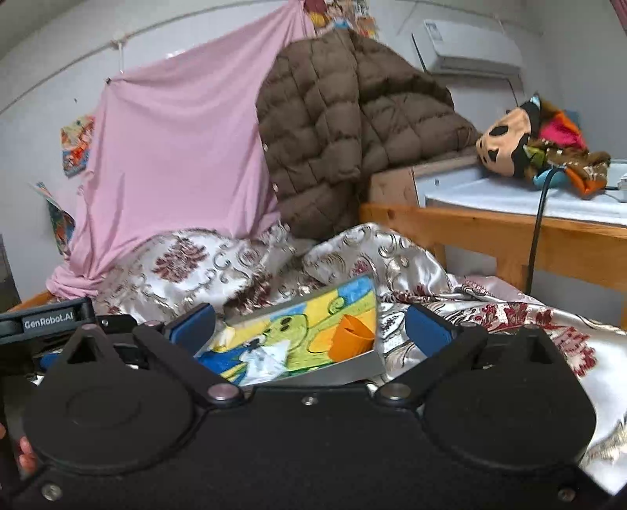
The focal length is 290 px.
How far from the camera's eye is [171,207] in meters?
1.004

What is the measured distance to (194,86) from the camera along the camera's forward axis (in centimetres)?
102.6

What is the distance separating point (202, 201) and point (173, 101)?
18.42 inches

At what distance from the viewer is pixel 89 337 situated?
0.226ft

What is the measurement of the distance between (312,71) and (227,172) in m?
0.543

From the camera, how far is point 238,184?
1.085m

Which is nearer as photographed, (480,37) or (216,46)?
(216,46)

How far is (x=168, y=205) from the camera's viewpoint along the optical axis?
1.001m

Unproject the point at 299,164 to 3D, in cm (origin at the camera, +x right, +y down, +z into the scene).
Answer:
(-5.8, -22.6, 75.5)

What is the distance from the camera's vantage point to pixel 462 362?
0.070 m

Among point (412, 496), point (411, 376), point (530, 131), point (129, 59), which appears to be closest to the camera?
point (412, 496)

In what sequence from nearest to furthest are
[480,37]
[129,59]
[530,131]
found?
[530,131] → [129,59] → [480,37]

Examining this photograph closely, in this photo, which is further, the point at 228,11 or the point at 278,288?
the point at 228,11

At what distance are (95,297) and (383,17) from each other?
1.898 meters

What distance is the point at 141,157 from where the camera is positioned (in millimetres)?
974

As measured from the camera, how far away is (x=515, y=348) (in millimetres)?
70

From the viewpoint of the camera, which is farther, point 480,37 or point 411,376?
point 480,37

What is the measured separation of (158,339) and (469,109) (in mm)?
1807

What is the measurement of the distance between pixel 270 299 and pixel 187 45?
1283 mm

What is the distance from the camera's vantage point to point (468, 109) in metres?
1.400

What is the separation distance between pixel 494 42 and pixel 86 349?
8.382 ft

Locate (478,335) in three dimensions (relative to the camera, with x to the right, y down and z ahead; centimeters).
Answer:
(4.9, 2.7, 8.1)

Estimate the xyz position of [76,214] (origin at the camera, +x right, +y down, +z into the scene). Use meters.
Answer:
(-0.946, -0.139, 0.844)
